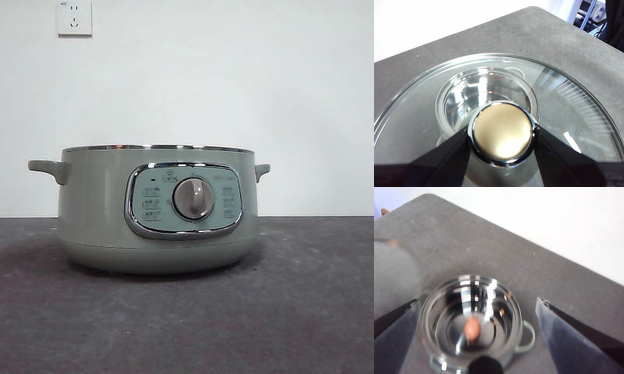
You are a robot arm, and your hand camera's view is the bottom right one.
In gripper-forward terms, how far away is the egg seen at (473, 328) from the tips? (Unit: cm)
29.4
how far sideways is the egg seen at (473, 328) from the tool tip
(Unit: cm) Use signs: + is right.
-2.2
